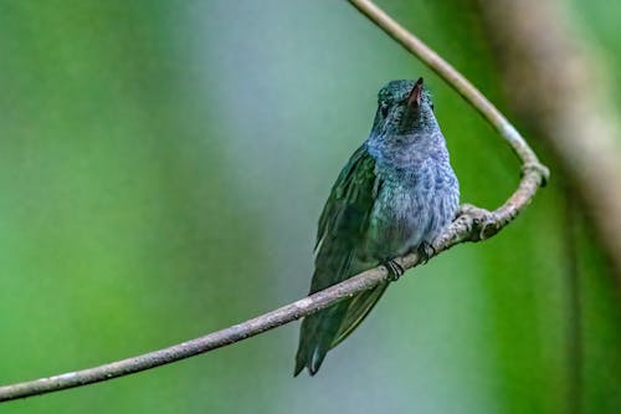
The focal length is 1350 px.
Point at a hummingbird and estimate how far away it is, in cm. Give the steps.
Pixel: (379, 213)
Edges: (309, 372), (429, 93)
Size in the image = √((429 − 309)² + (372 − 93)²) = 304 px
True size ≈ 8.2 cm
Depth = focal length × true size / size in the image = 1350 × 8.2 / 304 = 36.4 cm
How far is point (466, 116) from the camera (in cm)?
44.4
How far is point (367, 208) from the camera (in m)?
0.374
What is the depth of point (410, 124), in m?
0.342
